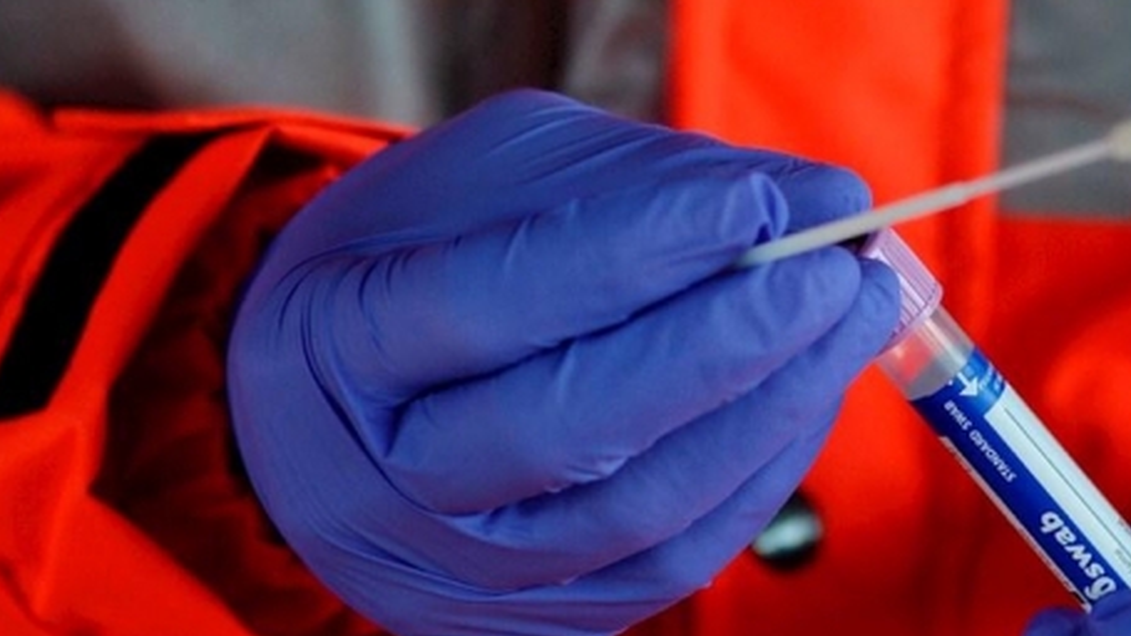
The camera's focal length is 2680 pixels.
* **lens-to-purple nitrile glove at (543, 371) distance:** 44 cm.
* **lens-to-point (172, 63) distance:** 55 cm.
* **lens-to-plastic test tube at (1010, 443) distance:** 46 cm.
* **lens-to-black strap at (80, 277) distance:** 50 cm.
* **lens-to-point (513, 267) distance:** 43 cm.
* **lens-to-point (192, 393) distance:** 52 cm.
